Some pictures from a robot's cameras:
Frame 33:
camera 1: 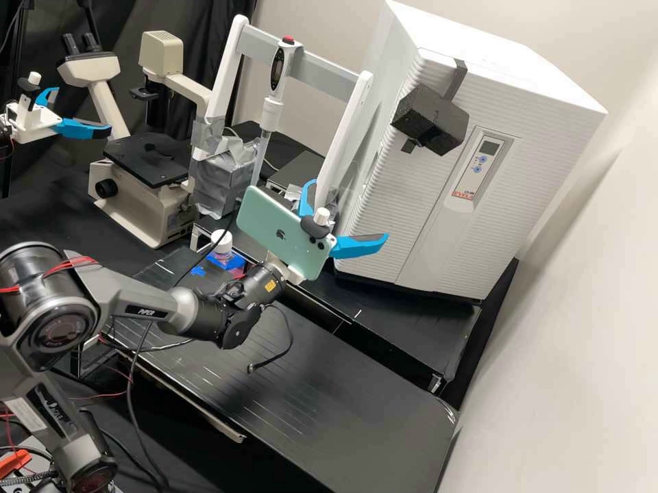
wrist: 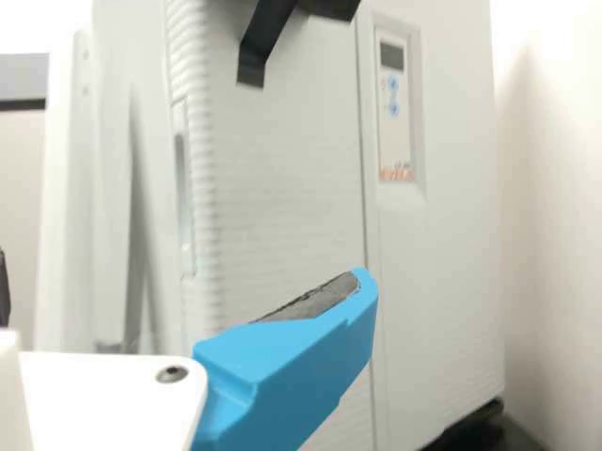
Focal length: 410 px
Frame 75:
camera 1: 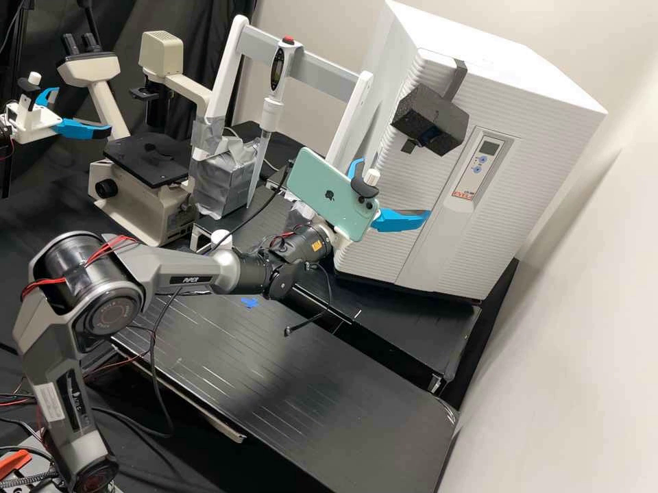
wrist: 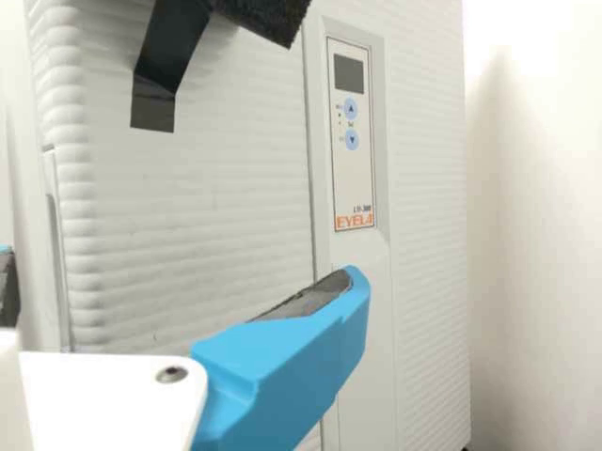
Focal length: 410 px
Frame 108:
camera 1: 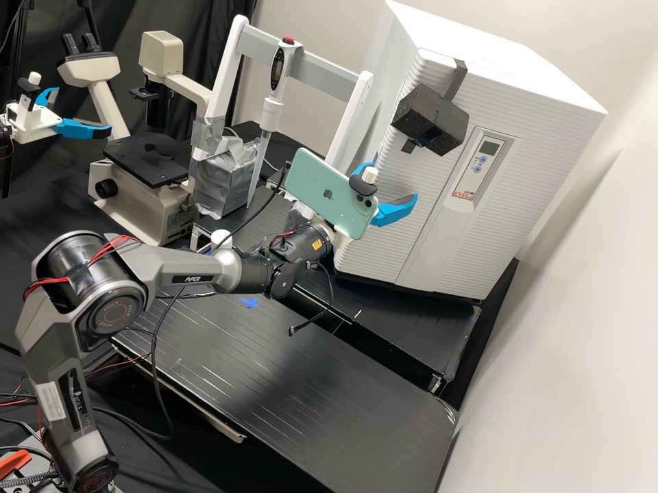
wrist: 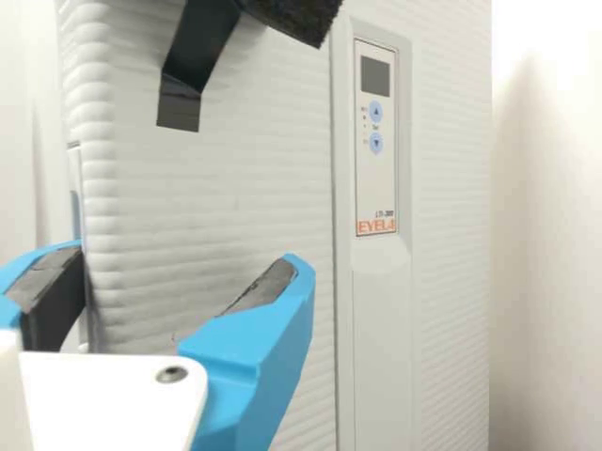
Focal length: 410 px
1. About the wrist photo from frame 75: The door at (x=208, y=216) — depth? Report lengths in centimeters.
18 centimeters.
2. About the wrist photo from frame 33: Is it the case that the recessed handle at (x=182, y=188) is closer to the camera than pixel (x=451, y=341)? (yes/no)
Yes.
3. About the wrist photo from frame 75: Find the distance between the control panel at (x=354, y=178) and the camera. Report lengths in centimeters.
24 centimeters.
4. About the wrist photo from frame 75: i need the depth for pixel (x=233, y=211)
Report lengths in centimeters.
19 centimeters.
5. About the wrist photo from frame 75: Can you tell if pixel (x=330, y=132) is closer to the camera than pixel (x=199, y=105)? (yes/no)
No.
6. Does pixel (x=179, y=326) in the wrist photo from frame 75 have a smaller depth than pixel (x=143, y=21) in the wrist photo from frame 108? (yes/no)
No.
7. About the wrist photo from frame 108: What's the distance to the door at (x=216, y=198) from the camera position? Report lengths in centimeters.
17 centimeters.
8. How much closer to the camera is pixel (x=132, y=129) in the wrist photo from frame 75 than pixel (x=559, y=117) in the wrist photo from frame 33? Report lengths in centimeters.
22 centimeters.
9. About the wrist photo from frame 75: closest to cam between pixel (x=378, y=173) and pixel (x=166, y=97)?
Pixel (x=166, y=97).
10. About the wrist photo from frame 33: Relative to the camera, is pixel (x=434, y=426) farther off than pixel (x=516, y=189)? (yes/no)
No.
